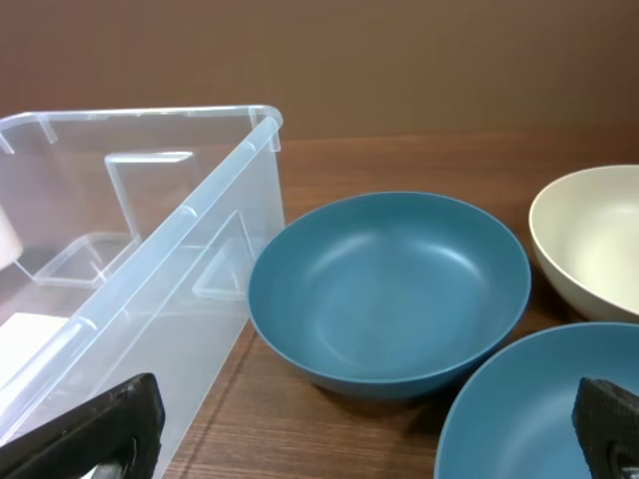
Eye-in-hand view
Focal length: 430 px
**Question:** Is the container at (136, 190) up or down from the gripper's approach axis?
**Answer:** down

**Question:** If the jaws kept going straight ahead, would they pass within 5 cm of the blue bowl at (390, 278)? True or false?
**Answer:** false

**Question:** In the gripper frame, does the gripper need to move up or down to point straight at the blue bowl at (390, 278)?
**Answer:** down

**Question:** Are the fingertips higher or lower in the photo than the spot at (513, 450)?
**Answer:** higher

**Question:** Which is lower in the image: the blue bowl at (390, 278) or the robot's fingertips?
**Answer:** the robot's fingertips

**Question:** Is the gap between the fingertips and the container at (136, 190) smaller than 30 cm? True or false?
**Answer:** false

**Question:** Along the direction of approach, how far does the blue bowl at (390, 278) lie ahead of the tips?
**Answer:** 25.0 cm

